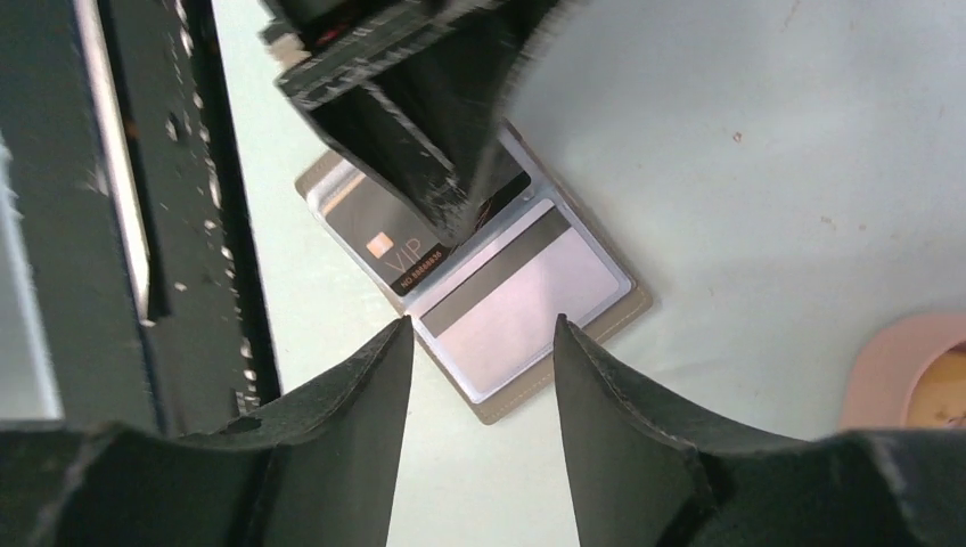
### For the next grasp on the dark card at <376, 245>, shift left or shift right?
Left.

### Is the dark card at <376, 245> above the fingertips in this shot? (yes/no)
Yes.

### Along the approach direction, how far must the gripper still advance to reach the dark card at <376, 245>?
About 0.076 m.

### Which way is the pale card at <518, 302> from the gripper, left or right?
Right.

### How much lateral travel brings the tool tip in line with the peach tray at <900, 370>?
0.169 m to the right.

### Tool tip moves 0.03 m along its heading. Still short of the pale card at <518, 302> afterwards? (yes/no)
Yes.

